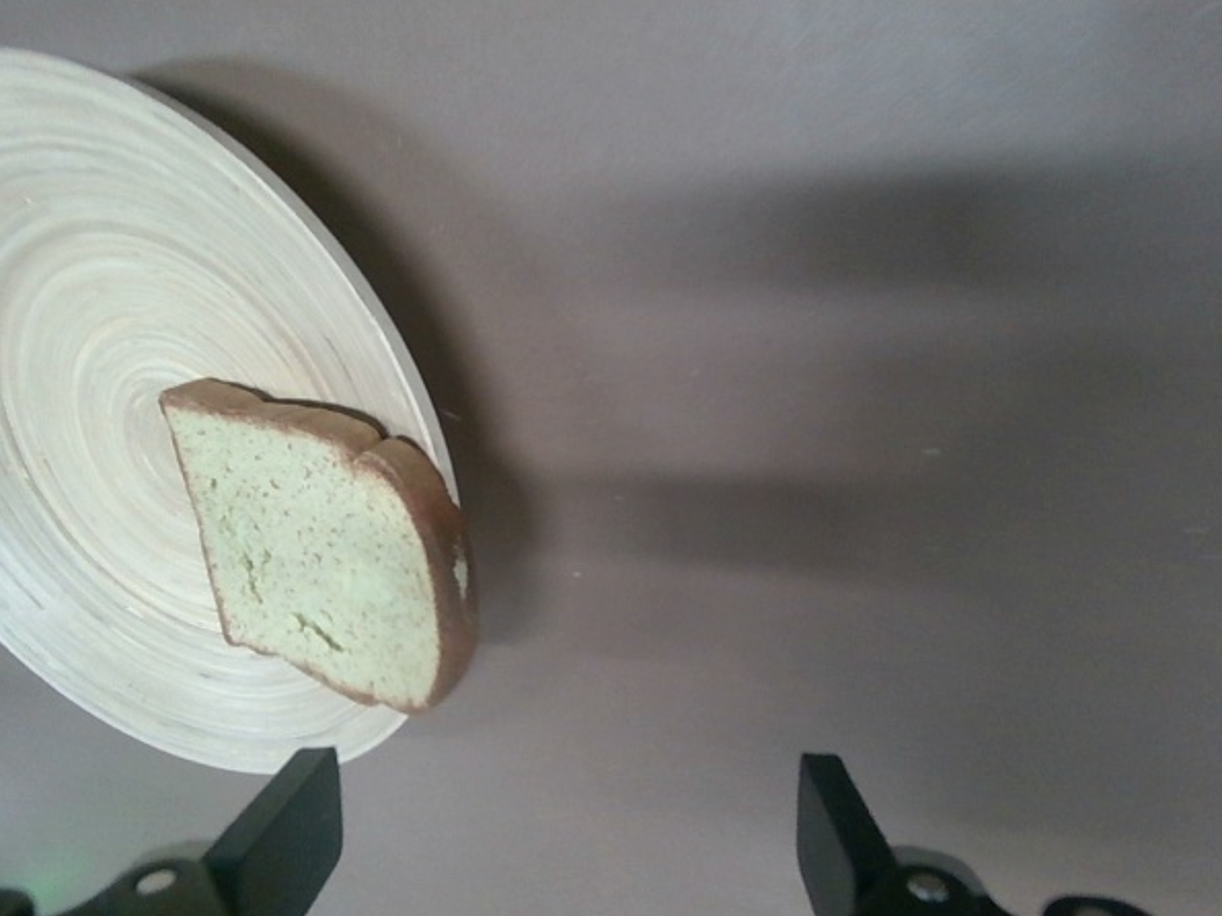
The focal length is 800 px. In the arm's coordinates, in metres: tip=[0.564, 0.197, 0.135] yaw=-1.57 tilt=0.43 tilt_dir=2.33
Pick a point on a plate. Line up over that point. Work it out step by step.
Plate: pixel (91, 358)
Spot straight below the gripper: (717, 506)
Offset right in the image ≈ -0.265 m
Offset up in the image ≈ 0.039 m
Image right, in the arm's axes = (cos(yaw), sin(yaw)) = (cos(-1.57), sin(-1.57)) = (0.001, -1.000)
Image up, in the arm's axes = (-sin(yaw), cos(yaw)) = (1.000, 0.001)
Move = offset right * image right + offset up * image up = -0.265 * (0.001, -1.000) + 0.039 * (1.000, 0.001) = (0.039, 0.265) m
Target = tip + move = (0.564, 0.197) + (0.039, 0.265) = (0.603, 0.462) m
Distance to move = sqrt(0.039^2 + 0.265^2) = 0.268 m
Lined up before moving (within 0.02 m)? 0.268 >= 0.02, so no
